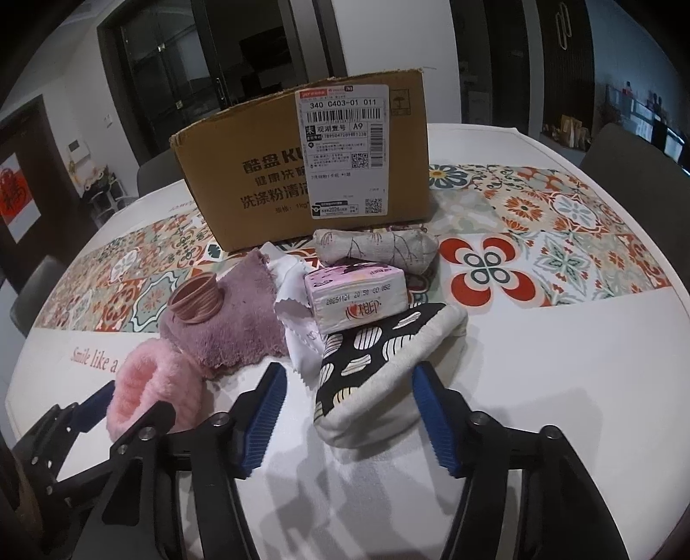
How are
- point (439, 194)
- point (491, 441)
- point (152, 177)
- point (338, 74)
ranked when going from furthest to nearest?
point (338, 74) > point (152, 177) > point (439, 194) > point (491, 441)

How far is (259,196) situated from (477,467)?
25.2cm

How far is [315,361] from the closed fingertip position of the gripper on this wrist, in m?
0.035

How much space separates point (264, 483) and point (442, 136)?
62.0 centimetres

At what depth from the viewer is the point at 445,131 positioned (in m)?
0.493

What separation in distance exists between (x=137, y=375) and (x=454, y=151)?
0.526m

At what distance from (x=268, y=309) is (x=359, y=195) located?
0.434ft

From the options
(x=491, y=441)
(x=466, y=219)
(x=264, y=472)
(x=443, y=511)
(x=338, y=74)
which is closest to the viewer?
(x=491, y=441)

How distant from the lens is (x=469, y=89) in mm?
2335

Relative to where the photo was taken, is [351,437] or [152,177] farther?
[152,177]

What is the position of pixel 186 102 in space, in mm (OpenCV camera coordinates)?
(-1042, -1252, 1121)

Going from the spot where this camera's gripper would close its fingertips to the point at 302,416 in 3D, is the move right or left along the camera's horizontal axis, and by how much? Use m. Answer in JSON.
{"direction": "left", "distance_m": 0.029}

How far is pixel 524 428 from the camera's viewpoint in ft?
0.383

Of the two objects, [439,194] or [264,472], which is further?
[439,194]

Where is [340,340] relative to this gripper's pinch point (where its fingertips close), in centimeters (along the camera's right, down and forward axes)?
(-0.6, -1.1, 2.6)

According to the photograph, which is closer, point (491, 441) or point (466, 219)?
point (491, 441)

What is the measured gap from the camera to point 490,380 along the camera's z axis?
0.143 metres

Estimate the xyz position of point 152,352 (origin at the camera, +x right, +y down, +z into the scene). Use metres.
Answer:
(-0.129, 0.036, 0.137)

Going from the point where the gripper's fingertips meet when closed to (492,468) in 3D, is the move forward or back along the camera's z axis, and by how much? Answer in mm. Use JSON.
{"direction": "back", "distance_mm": 77}

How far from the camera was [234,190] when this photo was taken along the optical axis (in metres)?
0.221

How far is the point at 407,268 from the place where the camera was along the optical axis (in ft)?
0.578

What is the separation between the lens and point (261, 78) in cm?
248.8

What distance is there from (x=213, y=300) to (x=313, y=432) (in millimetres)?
121

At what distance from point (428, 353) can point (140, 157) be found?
219.6cm

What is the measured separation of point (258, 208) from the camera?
238 millimetres

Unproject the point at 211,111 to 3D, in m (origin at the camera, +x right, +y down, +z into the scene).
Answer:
(-1.675, -2.268, 2.338)

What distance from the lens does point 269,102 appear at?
163 millimetres
